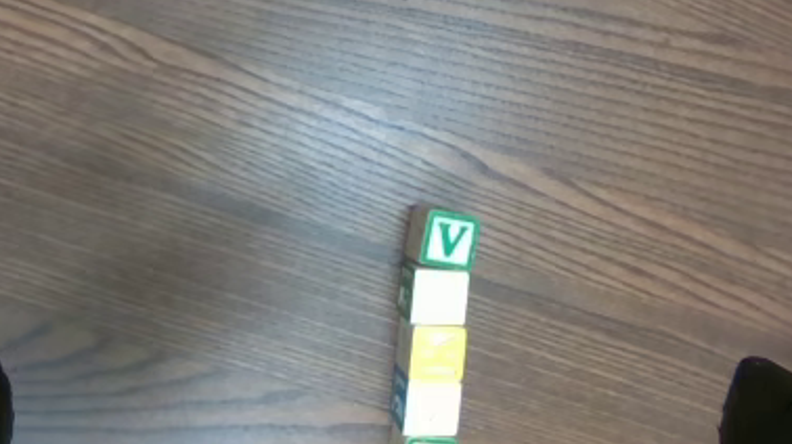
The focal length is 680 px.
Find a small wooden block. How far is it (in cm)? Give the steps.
Position in the image: (434, 290)
Edges: (430, 323), (436, 271)
Size in pixels = √((436 − 430)² + (323 − 271)²) = 52 px
True size ≈ 2.8 cm
Depth = focal length × true size / size in pixels = 680 × 2.8 / 52 = 36.6 cm
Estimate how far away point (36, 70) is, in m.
0.354
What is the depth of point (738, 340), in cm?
43.5
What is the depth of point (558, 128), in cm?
41.0
